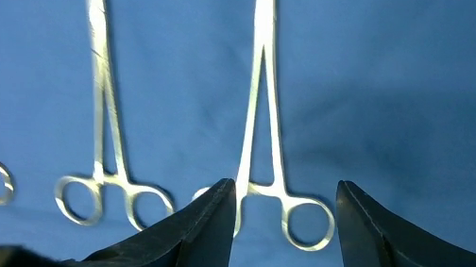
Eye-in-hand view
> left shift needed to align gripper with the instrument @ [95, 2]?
yes
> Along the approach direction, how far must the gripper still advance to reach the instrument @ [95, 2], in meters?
About 0.083 m.
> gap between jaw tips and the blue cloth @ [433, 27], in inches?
roughly 3.6 in
